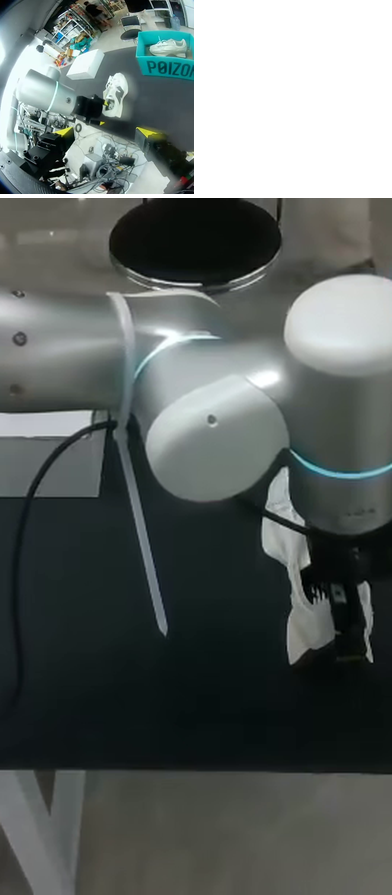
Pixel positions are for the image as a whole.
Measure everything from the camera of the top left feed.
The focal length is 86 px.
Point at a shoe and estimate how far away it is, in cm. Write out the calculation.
Pixel: (115, 95)
Edge pixels: (103, 91), (124, 97)
Span in the image = √((124 − 103)² + (97 − 91)²) = 22 px
True span ≈ 12.7 cm
Distance from the camera = focal length × true span ÷ span in the image = 86 × 12.7 ÷ 22 = 49.6 cm
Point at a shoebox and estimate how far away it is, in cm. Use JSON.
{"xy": [173, 67], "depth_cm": 30.2}
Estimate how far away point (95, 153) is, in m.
1.150
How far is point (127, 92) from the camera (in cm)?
50.8
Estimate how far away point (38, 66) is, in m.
3.304
